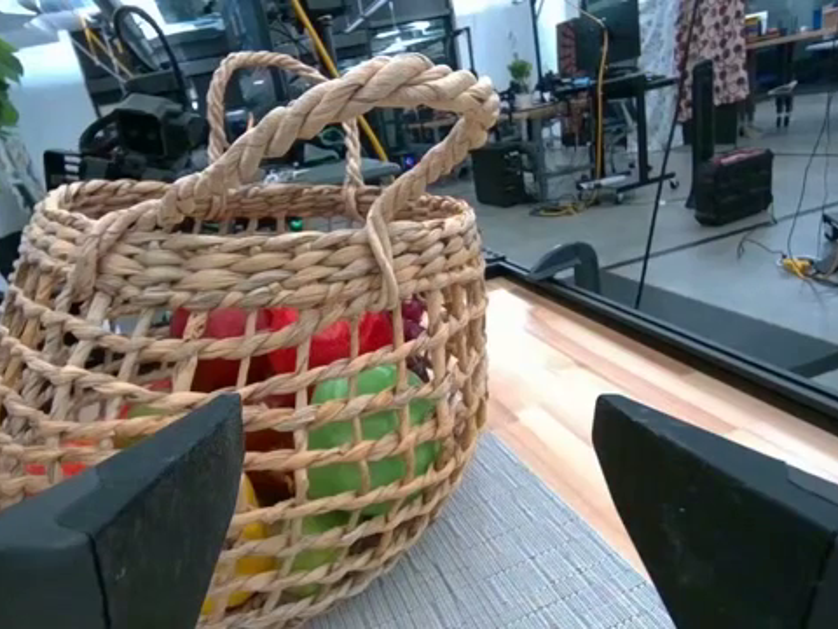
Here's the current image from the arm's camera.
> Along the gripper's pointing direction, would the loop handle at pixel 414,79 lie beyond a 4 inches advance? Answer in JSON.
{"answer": false}
